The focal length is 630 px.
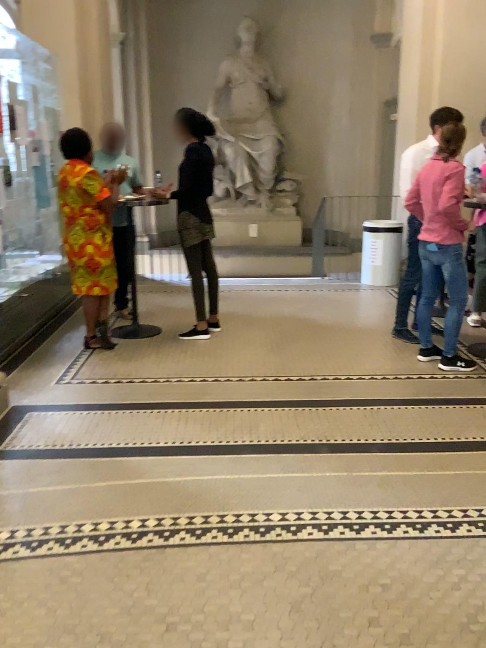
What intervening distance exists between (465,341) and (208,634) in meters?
3.56

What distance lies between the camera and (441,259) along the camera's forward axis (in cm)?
427

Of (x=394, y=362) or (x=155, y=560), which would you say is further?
(x=394, y=362)

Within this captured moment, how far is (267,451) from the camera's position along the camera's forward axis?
123 inches

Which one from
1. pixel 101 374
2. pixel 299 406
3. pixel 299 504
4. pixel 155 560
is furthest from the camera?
pixel 101 374

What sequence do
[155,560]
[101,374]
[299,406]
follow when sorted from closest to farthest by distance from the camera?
[155,560]
[299,406]
[101,374]

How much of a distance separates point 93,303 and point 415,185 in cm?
248

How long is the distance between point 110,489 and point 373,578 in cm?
120

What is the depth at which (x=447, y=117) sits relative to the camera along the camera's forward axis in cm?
409

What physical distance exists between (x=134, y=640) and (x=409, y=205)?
11.1ft

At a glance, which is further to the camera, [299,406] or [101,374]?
[101,374]

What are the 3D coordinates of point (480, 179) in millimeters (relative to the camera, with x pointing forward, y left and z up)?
(4315, -1647, 1005)

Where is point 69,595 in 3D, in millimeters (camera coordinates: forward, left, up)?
(2135, 581, -910)

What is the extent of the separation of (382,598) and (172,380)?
2.33 meters

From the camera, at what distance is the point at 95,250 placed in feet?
14.9

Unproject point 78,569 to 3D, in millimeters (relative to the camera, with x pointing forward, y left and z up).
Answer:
(2267, 586, -873)

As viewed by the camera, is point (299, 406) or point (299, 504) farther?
point (299, 406)

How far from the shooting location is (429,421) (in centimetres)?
343

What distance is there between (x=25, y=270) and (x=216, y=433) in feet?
7.45

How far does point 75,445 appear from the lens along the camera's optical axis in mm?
3224

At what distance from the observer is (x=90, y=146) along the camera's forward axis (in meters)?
4.51

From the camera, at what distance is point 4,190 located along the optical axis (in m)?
4.53

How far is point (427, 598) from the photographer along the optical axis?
209 cm
